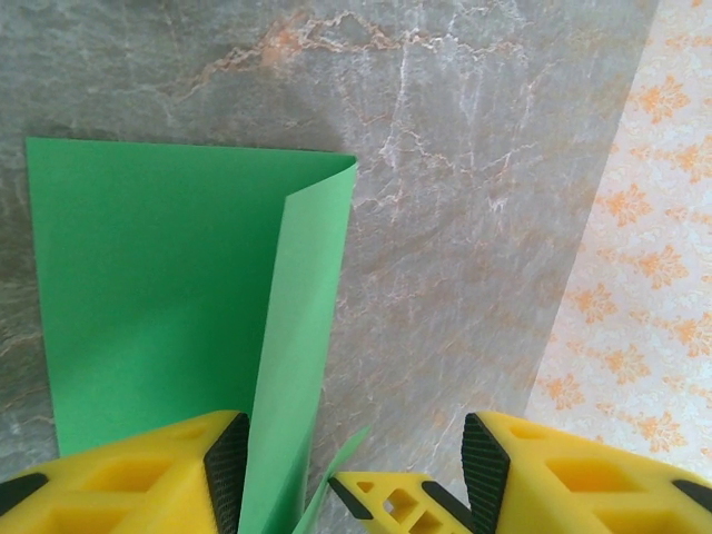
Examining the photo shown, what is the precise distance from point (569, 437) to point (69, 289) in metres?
0.104

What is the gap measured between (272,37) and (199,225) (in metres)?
0.054

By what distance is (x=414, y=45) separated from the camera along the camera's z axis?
0.167 meters

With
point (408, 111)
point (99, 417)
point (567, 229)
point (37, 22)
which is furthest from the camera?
point (567, 229)

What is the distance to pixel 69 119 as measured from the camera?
3.38 inches

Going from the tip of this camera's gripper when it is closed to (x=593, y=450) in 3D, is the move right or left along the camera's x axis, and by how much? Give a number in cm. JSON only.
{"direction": "right", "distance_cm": 3.9}

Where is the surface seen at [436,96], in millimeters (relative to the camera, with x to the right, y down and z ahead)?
(38, -75, 190)

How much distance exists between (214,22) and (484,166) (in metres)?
0.186

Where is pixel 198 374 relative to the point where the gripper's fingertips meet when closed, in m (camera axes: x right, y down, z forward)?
(-0.046, -0.004, 0.034)

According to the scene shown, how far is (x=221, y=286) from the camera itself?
125mm

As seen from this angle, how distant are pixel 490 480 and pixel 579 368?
65.3 centimetres

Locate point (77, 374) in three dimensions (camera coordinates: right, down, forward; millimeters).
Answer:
(-64, 25, 102)

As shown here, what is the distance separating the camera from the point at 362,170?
16.4 centimetres

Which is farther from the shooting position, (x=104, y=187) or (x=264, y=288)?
(x=264, y=288)

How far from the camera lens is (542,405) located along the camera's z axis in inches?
26.43

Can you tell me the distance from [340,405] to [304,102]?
0.135 m

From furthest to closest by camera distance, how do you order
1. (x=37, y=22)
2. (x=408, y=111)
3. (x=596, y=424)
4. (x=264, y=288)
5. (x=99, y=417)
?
(x=596, y=424)
(x=408, y=111)
(x=264, y=288)
(x=99, y=417)
(x=37, y=22)

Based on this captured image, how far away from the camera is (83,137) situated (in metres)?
0.089

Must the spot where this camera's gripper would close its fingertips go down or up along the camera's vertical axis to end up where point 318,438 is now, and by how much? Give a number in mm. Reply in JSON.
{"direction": "down", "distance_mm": 43}

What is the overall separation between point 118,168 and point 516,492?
0.325 ft

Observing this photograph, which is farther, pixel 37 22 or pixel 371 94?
pixel 371 94

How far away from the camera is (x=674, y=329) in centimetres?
57.3

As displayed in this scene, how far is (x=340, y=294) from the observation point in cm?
17.7

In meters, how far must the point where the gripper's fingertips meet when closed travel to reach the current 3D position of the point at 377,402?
0.146

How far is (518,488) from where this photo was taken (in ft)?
0.215

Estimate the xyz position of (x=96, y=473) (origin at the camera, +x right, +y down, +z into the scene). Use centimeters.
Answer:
(-3.8, 3.1, 6.5)

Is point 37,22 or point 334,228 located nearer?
point 37,22
